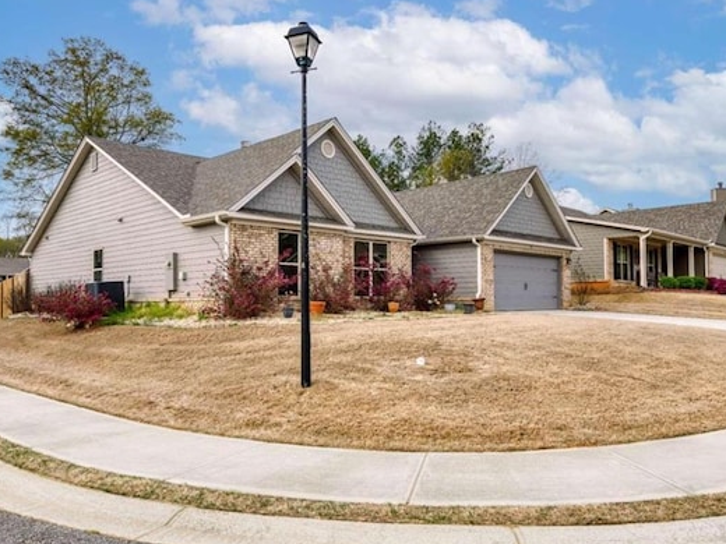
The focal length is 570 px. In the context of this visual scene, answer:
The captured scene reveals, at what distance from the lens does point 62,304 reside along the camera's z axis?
15.6 m

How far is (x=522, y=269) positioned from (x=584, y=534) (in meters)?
19.3

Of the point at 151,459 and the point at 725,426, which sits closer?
the point at 151,459

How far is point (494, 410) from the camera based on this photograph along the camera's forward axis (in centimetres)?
717

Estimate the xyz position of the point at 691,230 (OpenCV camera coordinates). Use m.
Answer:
(18.66, -2.34, 32.54)

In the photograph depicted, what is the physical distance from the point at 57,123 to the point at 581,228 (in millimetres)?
31787

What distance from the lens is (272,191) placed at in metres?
16.5

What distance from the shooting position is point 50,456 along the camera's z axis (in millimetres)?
6207

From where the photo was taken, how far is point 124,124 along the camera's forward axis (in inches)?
1462

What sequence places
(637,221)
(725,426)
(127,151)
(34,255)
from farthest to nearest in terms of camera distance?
(637,221), (34,255), (127,151), (725,426)

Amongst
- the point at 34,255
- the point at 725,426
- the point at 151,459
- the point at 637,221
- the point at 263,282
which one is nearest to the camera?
the point at 151,459

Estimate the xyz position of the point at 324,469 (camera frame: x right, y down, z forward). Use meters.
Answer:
(-0.37, 1.92, 5.60)

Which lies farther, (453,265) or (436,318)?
(453,265)

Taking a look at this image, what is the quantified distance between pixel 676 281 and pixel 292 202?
21.2 meters

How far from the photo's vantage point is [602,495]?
4772mm

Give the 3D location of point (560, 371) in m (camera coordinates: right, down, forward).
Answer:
(2.97, 1.50, 8.65)

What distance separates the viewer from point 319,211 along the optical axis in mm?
17617

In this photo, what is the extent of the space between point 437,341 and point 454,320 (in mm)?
4242

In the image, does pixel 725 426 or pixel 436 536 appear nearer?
pixel 436 536

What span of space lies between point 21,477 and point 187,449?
1.59m

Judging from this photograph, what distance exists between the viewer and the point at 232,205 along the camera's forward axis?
15024 mm

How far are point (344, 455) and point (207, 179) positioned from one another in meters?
14.8

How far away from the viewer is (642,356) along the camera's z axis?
390 inches
